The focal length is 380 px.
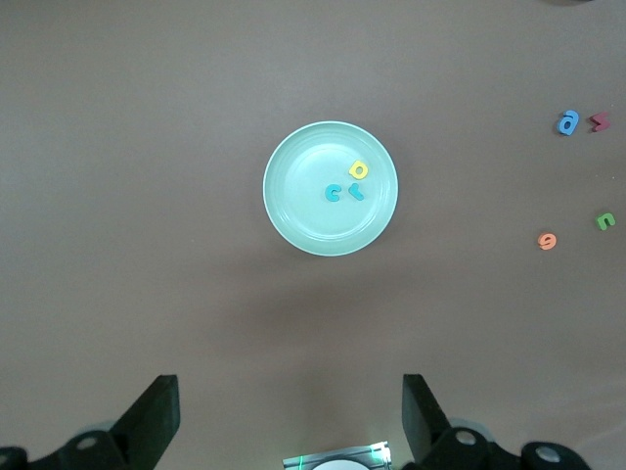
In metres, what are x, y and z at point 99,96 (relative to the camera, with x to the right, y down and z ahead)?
(-0.314, -0.207, 0.544)

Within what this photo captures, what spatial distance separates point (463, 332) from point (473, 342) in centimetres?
2.7

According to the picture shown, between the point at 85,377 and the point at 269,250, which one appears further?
the point at 85,377

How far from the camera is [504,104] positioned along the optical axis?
21.84 inches

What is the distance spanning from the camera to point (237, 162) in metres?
0.57

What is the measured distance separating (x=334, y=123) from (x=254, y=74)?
0.14m

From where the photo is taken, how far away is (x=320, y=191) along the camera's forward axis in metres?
0.57

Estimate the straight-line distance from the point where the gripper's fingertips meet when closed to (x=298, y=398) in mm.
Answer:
534

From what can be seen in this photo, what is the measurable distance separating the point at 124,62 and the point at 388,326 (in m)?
0.56

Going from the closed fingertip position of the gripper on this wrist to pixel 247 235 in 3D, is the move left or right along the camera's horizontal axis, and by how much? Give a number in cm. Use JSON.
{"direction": "left", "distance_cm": 9.6}

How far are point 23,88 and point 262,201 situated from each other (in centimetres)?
37.5

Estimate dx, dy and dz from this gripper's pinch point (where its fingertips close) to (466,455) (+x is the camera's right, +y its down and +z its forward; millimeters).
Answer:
(49, -7, -68)

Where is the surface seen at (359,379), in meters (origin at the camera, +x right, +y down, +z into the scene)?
(0.074, 0.240, 0.648)

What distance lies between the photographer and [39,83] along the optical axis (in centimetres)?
53.9

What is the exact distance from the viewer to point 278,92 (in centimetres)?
54.6

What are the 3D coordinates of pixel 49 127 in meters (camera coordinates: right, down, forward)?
(-0.392, -0.164, 0.552)

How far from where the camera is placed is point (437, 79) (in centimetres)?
54.6

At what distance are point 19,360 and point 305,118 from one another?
62.0 centimetres

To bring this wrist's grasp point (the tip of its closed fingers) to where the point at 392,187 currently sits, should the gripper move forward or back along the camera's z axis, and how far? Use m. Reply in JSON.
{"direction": "forward", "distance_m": 0.391}

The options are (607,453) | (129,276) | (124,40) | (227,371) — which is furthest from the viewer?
(607,453)

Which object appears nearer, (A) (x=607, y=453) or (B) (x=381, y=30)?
(B) (x=381, y=30)

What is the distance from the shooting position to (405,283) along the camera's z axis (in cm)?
61.2

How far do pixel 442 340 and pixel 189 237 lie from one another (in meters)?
0.45

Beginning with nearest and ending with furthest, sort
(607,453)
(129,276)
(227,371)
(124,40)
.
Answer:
(124,40) < (129,276) < (227,371) < (607,453)

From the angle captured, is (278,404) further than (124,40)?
Yes

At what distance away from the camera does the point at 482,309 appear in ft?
2.05

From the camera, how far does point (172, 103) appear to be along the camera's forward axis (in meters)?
0.55
